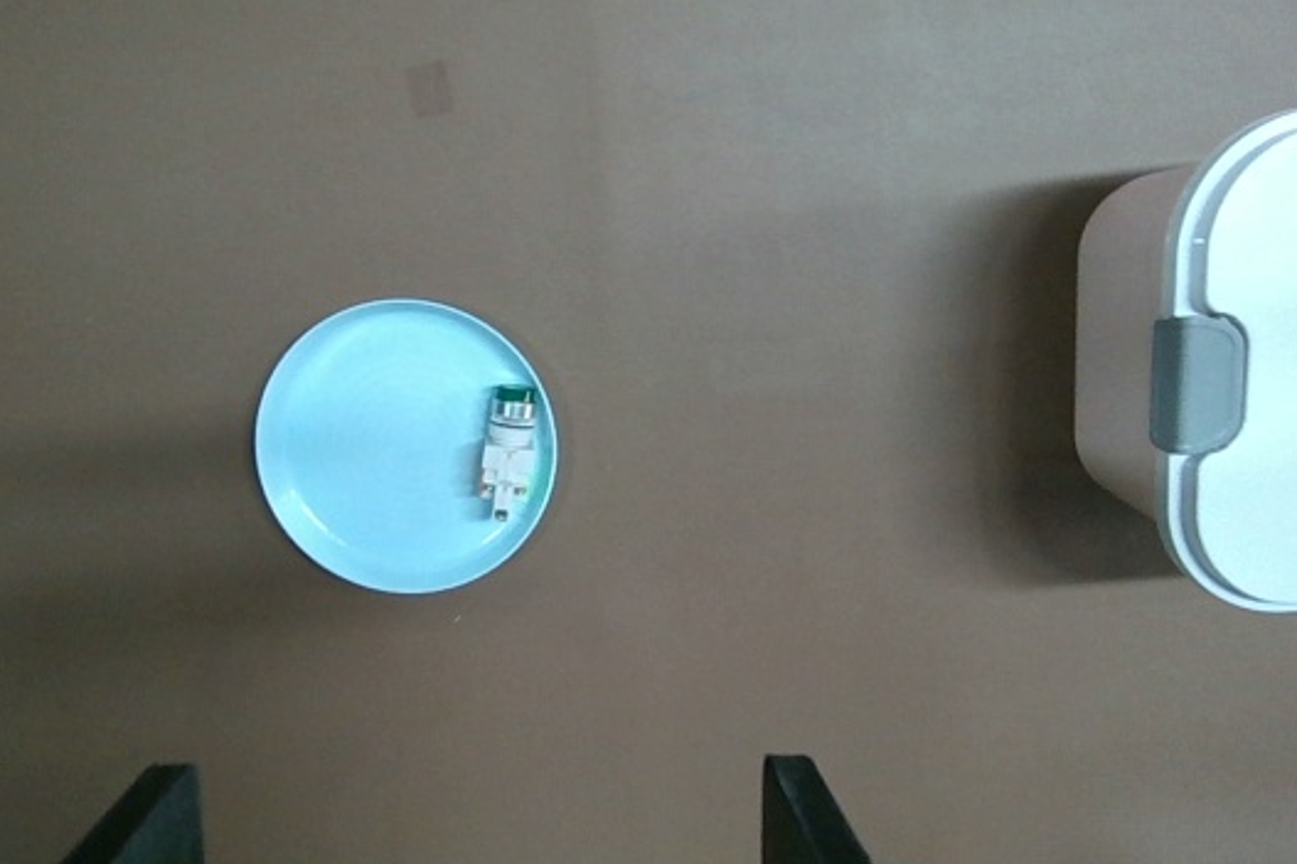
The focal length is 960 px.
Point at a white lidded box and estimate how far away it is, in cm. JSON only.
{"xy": [1239, 390], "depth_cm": 43.5}
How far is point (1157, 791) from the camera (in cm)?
64.6
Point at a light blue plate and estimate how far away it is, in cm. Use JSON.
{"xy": [353, 459], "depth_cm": 59.9}
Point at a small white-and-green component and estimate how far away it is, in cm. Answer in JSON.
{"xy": [503, 451], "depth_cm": 56.8}
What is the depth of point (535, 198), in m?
0.57
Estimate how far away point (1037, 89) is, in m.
0.56
